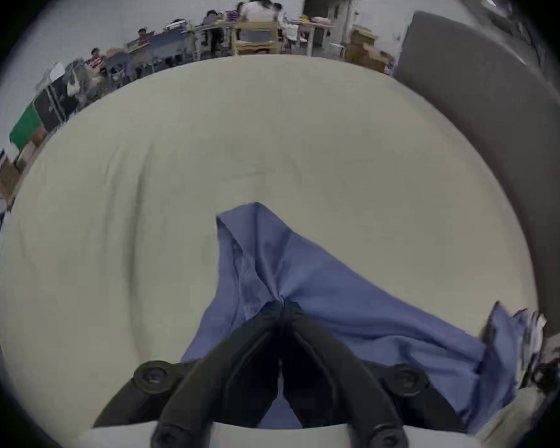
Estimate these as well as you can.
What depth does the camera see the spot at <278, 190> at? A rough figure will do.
About 18 cm
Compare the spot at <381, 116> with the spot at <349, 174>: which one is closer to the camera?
The spot at <349, 174>
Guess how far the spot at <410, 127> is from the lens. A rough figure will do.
About 31 cm
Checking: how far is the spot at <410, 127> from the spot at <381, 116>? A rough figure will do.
About 9 cm
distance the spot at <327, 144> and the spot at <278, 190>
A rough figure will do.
About 11 cm
